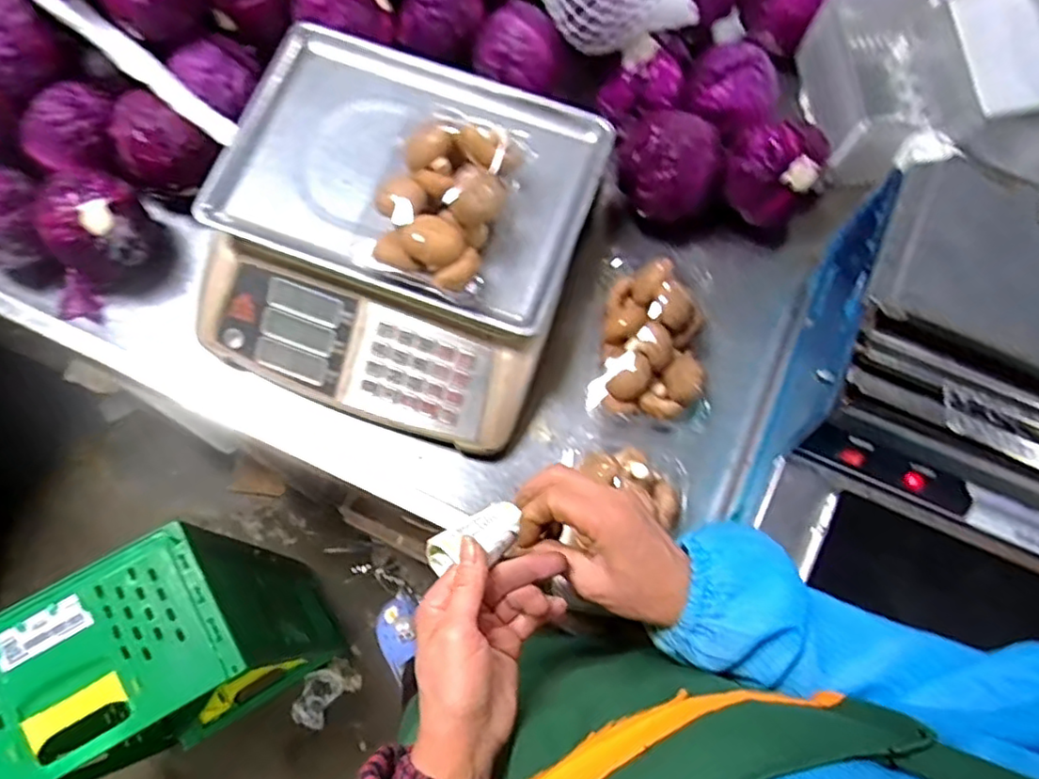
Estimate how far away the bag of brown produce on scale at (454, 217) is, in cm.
56.8
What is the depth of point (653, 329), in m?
0.63
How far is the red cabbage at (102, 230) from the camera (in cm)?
68.3
